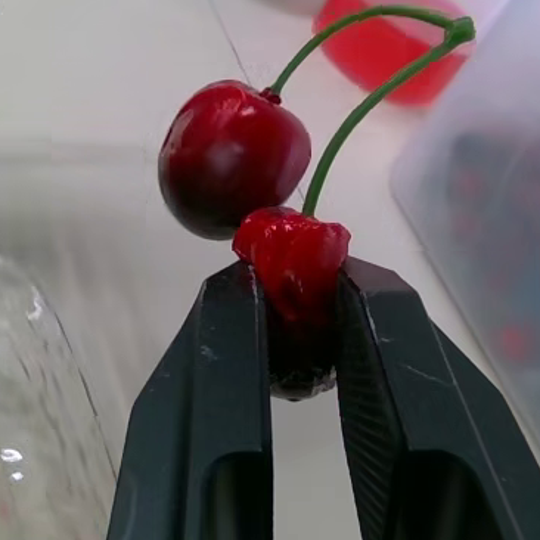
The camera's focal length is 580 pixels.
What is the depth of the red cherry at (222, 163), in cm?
10.6
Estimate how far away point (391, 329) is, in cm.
7.1
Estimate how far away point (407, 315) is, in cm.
7.3
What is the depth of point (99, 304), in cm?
31.6
